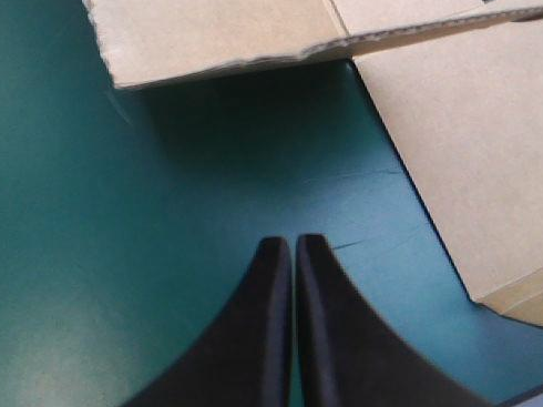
the box at (514, 115) side-to-side offset relative to the gripper (metres):
right: 0.086
jaw tips to the box at (514, 115) forward along the gripper's pointing direction (metres):
0.099
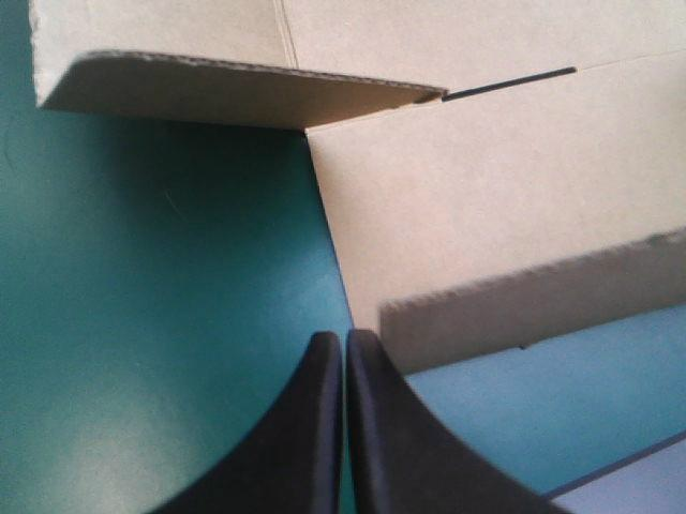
the box at (481, 203) side-to-side offset relative to the gripper (metres):
right: 0.057
jaw tips to the box at (481, 203) forward along the gripper's pointing direction (metres):
0.103
